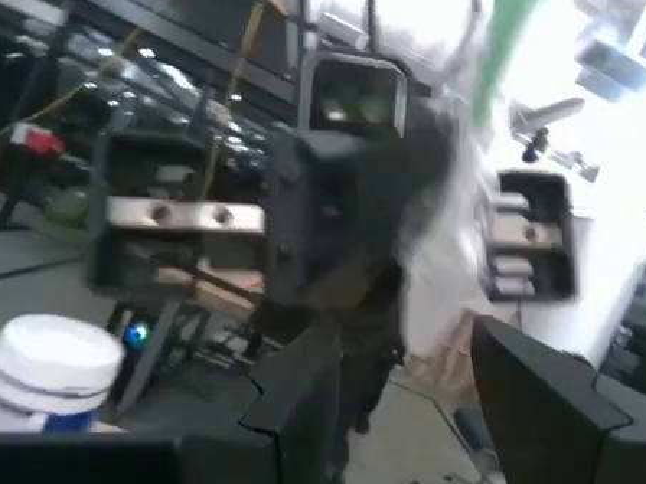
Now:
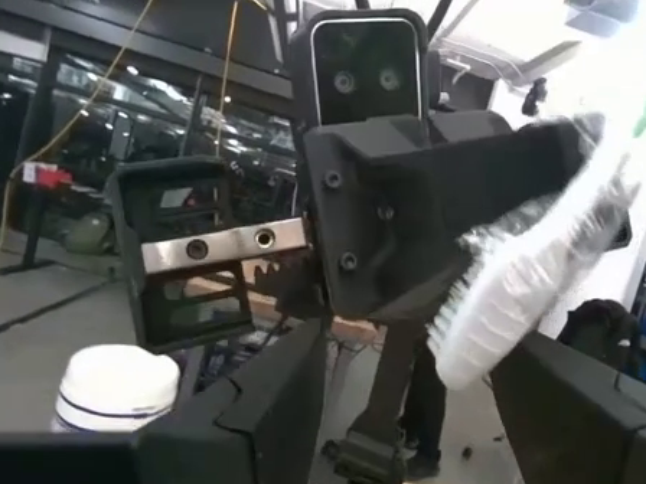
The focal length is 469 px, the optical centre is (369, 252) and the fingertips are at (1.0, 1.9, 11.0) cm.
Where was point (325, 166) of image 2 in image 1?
[285, 161]
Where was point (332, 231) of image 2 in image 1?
[278, 220]
